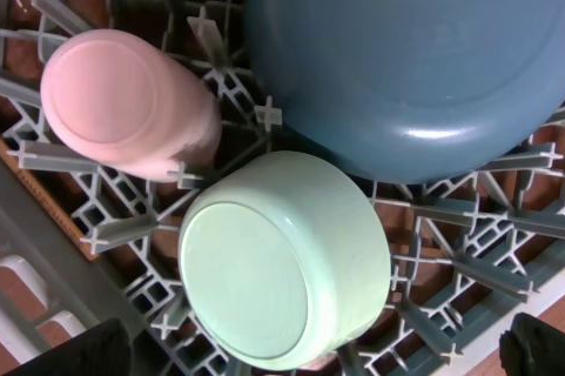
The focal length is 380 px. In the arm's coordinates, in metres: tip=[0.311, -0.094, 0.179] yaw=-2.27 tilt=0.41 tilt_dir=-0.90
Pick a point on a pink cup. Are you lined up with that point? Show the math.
Pink cup: at (127, 100)
Spot straight below the gripper: (297, 284)
Gap right in the picture: about -0.073 m
Gap up in the picture: about 0.079 m
Picture right, in the arm's axes = (cos(yaw), sin(yaw)) = (cos(-2.27), sin(-2.27)) = (-0.644, -0.765)
Picture up, in the arm's axes = (-sin(yaw), cos(yaw)) = (0.765, -0.644)
Move = gap right * picture right + gap up * picture up = -0.073 * (-0.644, -0.765) + 0.079 * (0.765, -0.644) = (0.107, 0.005) m
New position = tip + move = (0.311, -0.094) + (0.107, 0.005) = (0.418, -0.089) m
Distance to move = sqrt(0.107^2 + 0.005^2) = 0.107 m
Lined up (within 0.02 m)? 0.107 >= 0.02, so no
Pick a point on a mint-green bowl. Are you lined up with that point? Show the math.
Mint-green bowl: at (286, 270)
Spot straight below the gripper: (297, 284)
Gap right in the picture: about -0.005 m
Gap up in the picture: about 0.005 m
Picture right, in the arm's axes = (cos(yaw), sin(yaw)) = (cos(-2.27), sin(-2.27)) = (-0.644, -0.765)
Picture up, in the arm's axes = (-sin(yaw), cos(yaw)) = (0.765, -0.644)
Move = gap right * picture right + gap up * picture up = -0.005 * (-0.644, -0.765) + 0.005 * (0.765, -0.644) = (0.007, 0.001) m
New position = tip + move = (0.311, -0.094) + (0.007, 0.001) = (0.318, -0.093) m
Distance to move = sqrt(0.007^2 + 0.001^2) = 0.007 m
Lined up (within 0.02 m)? 0.007 < 0.02, so yes
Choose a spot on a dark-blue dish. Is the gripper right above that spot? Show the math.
Dark-blue dish: at (419, 71)
Spot straight below the gripper: (297, 284)
Gap right in the picture: about 0.060 m
Gap up in the picture: about 0.101 m
Picture right, in the arm's axes = (cos(yaw), sin(yaw)) = (cos(-2.27), sin(-2.27)) = (-0.644, -0.765)
Picture up, in the arm's axes = (-sin(yaw), cos(yaw)) = (0.765, -0.644)
Move = gap right * picture right + gap up * picture up = 0.060 * (-0.644, -0.765) + 0.101 * (0.765, -0.644) = (0.039, -0.111) m
New position = tip + move = (0.311, -0.094) + (0.039, -0.111) = (0.350, -0.205) m
Distance to move = sqrt(0.039^2 + (-0.111)^2) = 0.118 m
Lined up (within 0.02 m)? 0.118 >= 0.02, so no
